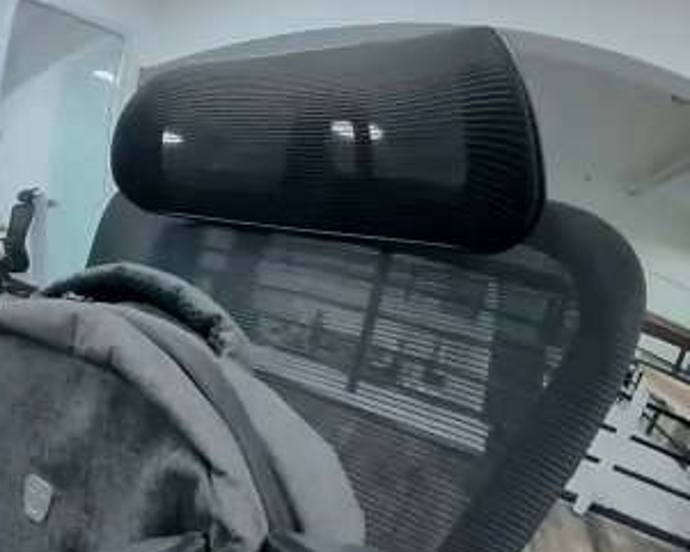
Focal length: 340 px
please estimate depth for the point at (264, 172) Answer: I'd estimate 289 millimetres.
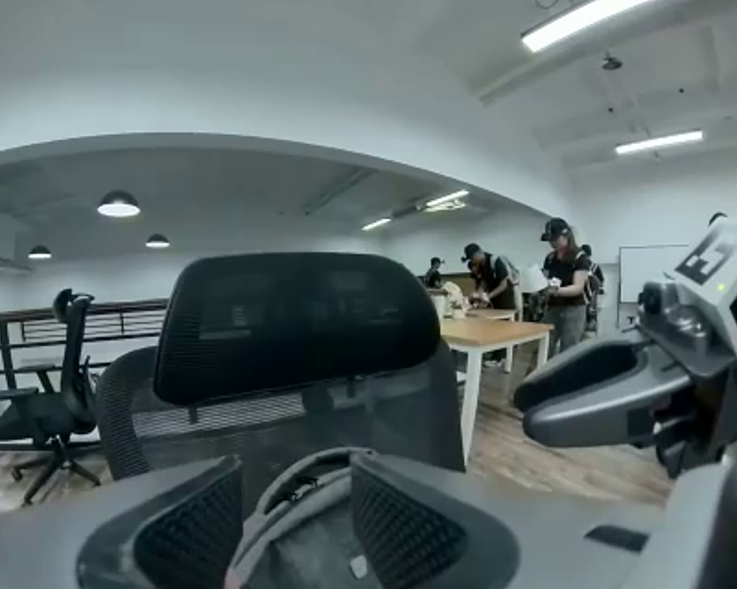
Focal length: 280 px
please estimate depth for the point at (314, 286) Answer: I'd estimate 344 millimetres.
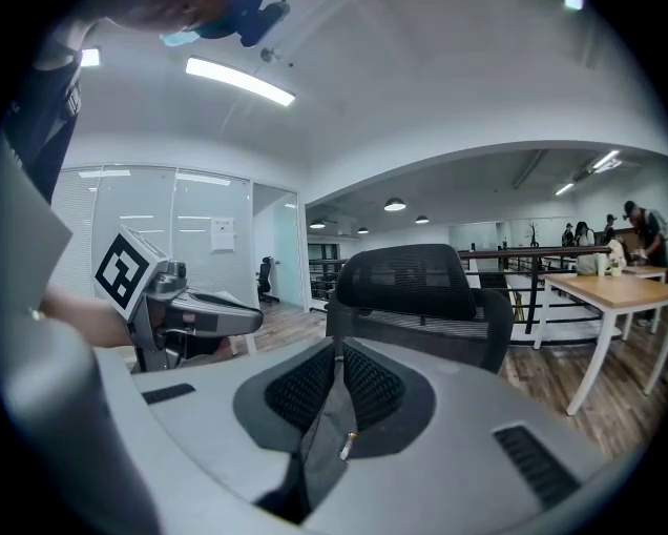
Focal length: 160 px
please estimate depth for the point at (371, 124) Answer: I'd estimate 1927 millimetres.
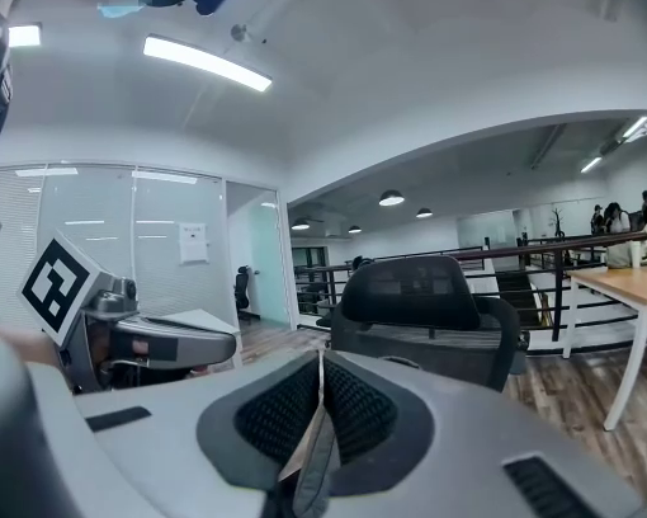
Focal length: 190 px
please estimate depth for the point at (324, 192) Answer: I'd estimate 2873 millimetres.
